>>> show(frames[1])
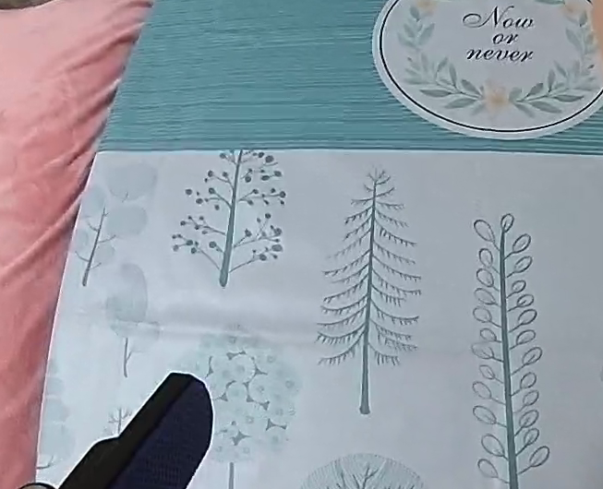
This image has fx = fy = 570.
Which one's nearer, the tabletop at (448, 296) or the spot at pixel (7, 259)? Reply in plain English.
Looks like the tabletop at (448, 296).

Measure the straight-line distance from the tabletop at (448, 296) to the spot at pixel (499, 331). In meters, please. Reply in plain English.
About 0.039 m apart.

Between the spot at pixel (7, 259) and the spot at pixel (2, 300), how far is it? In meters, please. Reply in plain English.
Somewhere around 0.049 m.

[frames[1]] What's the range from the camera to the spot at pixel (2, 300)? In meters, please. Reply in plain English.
Roughly 0.595 m from the viewpoint.

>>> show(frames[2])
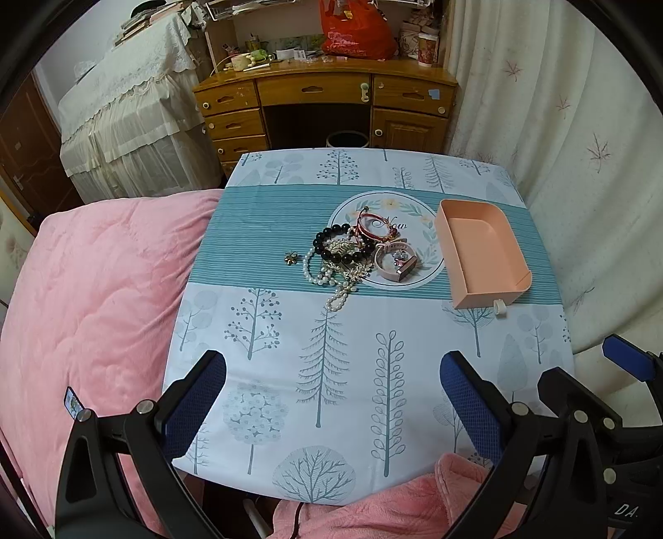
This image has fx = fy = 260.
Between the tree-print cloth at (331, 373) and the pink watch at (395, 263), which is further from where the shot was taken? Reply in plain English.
That would be the pink watch.

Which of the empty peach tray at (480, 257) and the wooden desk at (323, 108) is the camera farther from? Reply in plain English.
The wooden desk, it's more distant.

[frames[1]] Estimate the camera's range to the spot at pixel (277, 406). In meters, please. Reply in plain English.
Depth: 0.341 m.

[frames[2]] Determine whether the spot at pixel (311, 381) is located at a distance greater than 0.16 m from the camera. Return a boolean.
true

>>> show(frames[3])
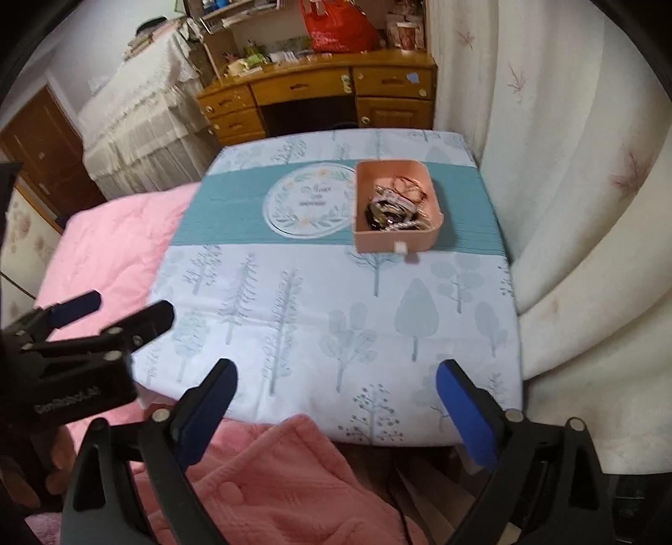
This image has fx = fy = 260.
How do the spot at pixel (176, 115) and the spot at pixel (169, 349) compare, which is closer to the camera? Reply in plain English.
That would be the spot at pixel (169, 349).

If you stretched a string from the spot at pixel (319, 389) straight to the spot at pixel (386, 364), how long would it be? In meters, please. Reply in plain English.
That's roughly 0.091 m.

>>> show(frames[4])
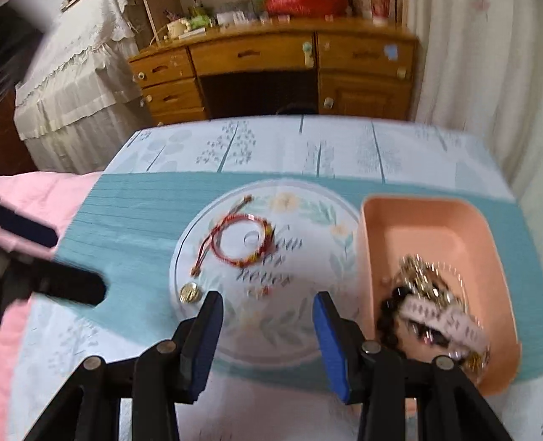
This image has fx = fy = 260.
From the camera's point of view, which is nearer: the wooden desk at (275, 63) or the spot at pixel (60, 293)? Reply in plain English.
I'd say the spot at pixel (60, 293).

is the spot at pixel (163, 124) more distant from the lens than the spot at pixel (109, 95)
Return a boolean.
true

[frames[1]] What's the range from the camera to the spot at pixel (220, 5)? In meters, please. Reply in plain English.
That's 0.503 m.

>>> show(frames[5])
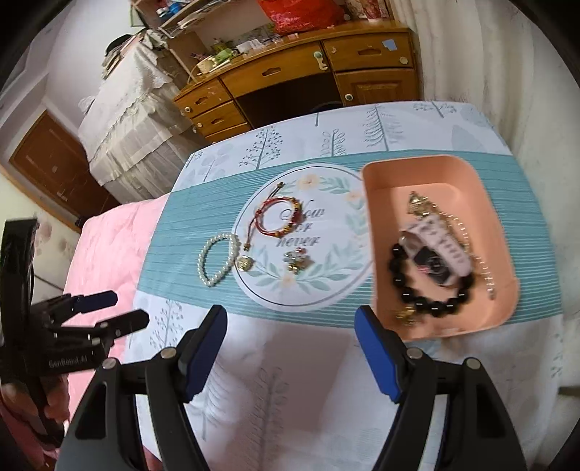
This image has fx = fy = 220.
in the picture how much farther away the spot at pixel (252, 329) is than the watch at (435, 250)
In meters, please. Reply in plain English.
It's 0.065 m deeper.

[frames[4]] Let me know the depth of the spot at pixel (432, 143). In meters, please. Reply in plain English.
0.320 m or so.

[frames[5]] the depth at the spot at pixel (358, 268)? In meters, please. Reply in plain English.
Depth: 0.217 m.

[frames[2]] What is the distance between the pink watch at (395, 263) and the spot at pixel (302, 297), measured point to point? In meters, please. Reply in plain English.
Around 0.145 m.

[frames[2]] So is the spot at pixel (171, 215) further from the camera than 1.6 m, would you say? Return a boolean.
false

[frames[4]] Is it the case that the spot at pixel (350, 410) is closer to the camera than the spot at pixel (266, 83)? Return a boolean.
true

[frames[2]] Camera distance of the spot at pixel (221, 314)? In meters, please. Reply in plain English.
Roughly 0.352 m.

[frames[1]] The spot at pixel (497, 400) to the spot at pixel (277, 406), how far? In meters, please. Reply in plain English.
roughly 0.133 m

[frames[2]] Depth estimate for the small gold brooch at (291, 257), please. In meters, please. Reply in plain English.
0.386 m, roughly.

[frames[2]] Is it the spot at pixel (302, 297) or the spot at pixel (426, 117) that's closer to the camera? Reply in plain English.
The spot at pixel (302, 297) is the nearer one.

